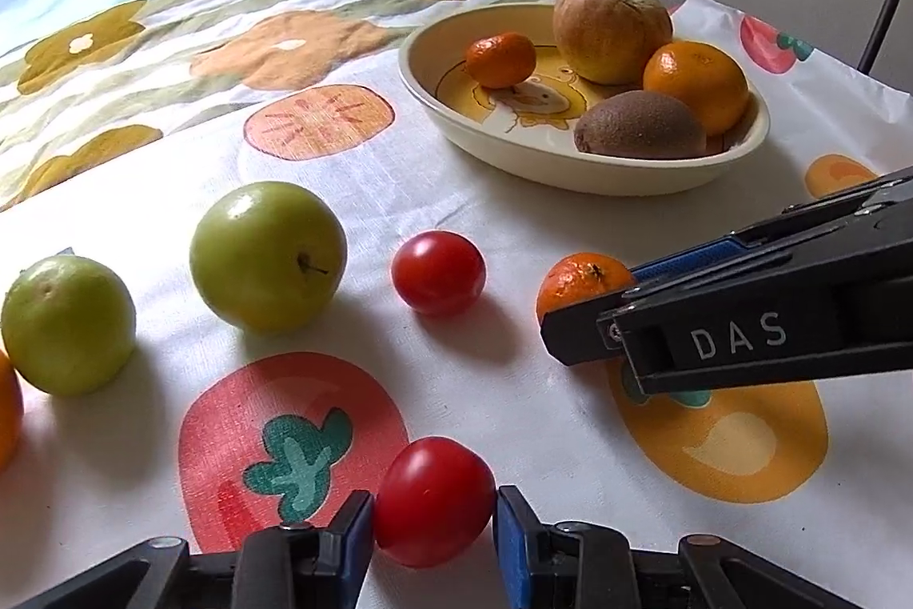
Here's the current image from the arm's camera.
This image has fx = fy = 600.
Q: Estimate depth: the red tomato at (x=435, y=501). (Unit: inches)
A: 5.4
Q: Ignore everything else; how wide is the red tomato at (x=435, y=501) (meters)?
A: 0.027
